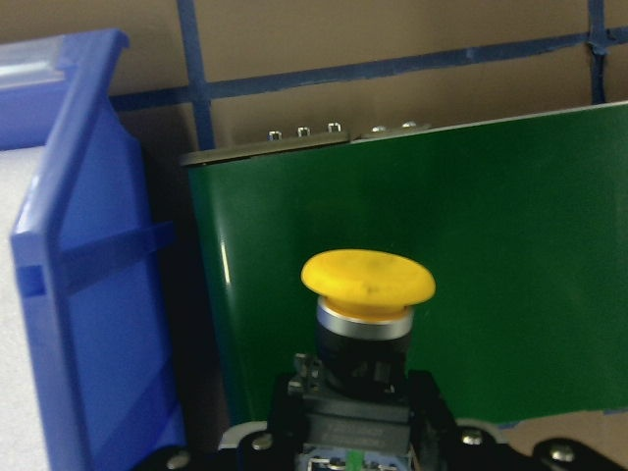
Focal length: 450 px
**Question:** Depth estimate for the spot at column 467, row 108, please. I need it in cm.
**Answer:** About 26.3 centimeters.

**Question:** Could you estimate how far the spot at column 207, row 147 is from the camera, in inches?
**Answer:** About 10.4 inches.

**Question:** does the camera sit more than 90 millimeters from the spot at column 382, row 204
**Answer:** yes

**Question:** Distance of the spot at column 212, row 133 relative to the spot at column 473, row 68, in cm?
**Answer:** It comes to 15.5 centimeters.

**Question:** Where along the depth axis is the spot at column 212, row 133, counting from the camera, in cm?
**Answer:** Close to 26.3 centimeters.

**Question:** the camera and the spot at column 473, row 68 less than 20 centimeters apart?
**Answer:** no

